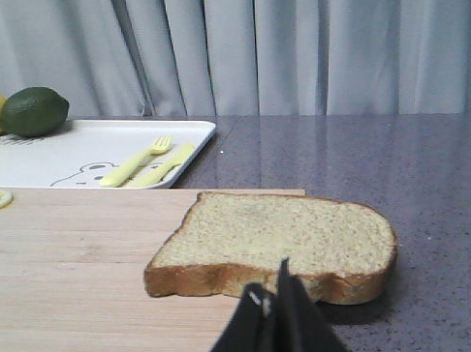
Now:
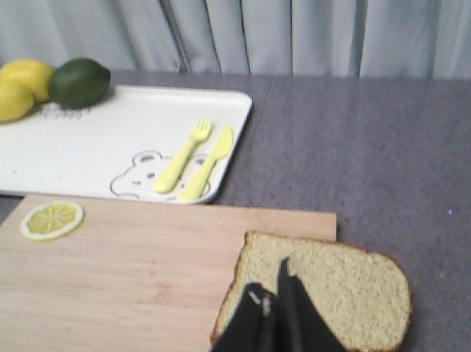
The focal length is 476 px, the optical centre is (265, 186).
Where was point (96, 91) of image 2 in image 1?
[51, 119]
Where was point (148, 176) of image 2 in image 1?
[96, 178]
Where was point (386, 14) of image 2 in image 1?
[347, 48]
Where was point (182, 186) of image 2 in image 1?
[133, 182]
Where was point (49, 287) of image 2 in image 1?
out of view
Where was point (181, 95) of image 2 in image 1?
[143, 126]
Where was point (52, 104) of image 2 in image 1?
[3, 137]
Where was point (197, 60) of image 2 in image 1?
[163, 104]
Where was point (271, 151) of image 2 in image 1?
[235, 160]
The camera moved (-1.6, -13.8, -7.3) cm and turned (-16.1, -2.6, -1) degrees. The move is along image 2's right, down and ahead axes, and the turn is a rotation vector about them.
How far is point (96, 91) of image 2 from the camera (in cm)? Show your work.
Match in image 1: (51, 119)
Lens distortion: small
Corrected for the turn = (51, 119) rotated by (16.1, 2.6, 1) degrees = (62, -28)
Shift in y = -28 − 91 = -119 px
Pixels from centre = -28 − 186 = -214 px
Depth = (focal length × move down − pixels from centre × move ahead) / shift = (476 × (-13.8) − (-214) × (-7.3)) / (-119) = (-6568.8 − 1562.2) / (-119) = -8131 / (-119) = 68.3 cm
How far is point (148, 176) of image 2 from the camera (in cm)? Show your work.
Match in image 1: (96, 178)
Lens distortion: small
Corrected for the turn = (96, 178) rotated by (16.1, 2.6, 1) degrees = (114, 38)
Shift in y = 38 − 176 = -138 px
Pixels from centre = 38 − 186 = -148 px
Depth = (focal length × move down − pixels from centre × move ahead) / shift = (476 × (-13.8) − (-148) × (-7.3)) / (-138) = (-6568.8 − 1080.4) / (-138) = -7649.2 / (-138) = 55.4 cm
